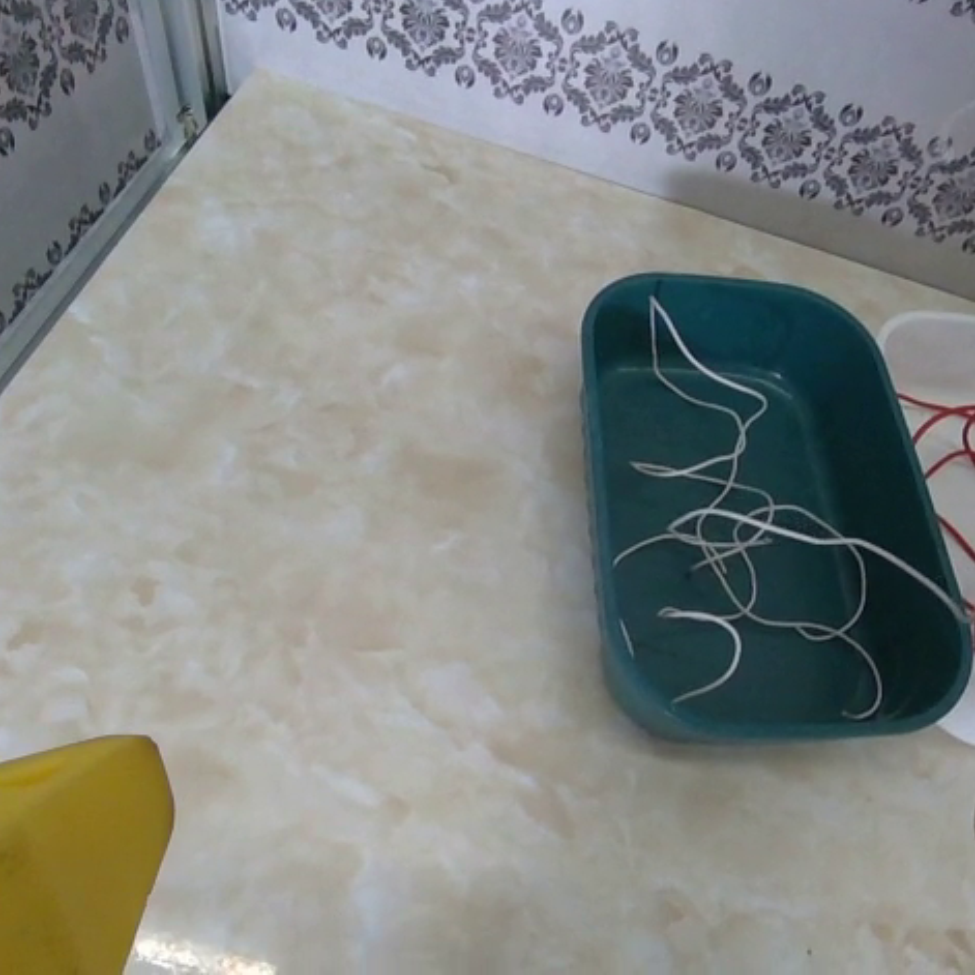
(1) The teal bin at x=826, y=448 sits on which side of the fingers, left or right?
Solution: right
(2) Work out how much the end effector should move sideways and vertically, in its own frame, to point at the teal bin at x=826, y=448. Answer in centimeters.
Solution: right 14.4, down 11.3
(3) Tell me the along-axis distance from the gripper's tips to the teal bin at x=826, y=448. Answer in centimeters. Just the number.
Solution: 35.9
